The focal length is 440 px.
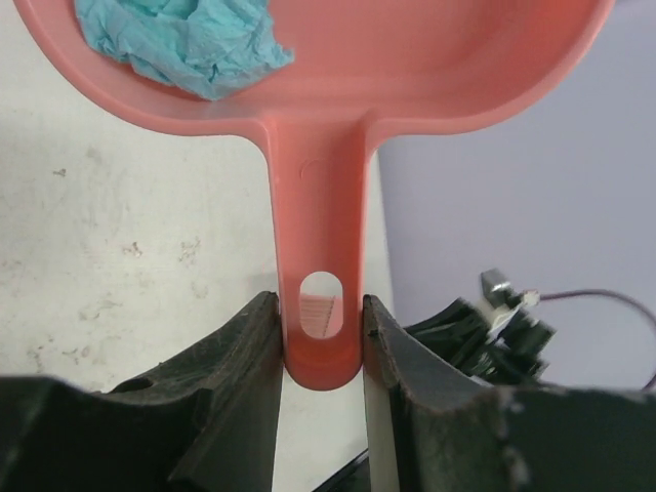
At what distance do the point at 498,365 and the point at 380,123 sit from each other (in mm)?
536

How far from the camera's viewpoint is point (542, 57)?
110mm

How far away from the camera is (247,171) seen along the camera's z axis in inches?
23.59

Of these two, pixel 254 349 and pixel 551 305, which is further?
pixel 551 305

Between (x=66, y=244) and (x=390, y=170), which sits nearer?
(x=66, y=244)

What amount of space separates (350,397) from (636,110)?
68.1 cm

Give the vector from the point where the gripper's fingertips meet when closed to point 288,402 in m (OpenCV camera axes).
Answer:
(-0.052, 0.197, 0.461)

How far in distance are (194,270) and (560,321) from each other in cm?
65.8

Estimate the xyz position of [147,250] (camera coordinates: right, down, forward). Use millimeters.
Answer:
(-186, 5, 459)

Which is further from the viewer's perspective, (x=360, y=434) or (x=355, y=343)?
(x=360, y=434)

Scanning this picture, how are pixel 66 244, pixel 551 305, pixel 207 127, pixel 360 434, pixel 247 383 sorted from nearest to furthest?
pixel 247 383, pixel 207 127, pixel 66 244, pixel 360 434, pixel 551 305

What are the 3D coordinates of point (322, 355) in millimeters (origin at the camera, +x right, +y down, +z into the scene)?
(-2, 32, 131)

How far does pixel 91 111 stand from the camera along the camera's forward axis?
0.43 metres

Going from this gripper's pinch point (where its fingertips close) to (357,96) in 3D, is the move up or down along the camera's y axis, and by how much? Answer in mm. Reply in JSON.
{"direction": "up", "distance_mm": 60}

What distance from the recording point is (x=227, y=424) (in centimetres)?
6.9

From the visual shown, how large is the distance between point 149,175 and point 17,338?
19.8 centimetres

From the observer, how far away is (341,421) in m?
0.71

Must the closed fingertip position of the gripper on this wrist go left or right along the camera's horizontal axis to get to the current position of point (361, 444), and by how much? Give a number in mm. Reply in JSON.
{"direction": "right", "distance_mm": 59}

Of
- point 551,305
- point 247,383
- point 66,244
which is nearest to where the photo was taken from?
point 247,383

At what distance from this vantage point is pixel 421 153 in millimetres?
950

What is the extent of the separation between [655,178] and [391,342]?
827 mm

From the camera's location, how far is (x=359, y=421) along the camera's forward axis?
74.8cm

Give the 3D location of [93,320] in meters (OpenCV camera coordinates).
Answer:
(-0.213, 0.068, 0.405)

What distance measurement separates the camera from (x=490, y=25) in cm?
12.5

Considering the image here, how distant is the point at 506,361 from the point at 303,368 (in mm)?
511

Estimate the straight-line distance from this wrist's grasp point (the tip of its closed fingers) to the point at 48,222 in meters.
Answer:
0.34

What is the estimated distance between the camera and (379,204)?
3.009 ft
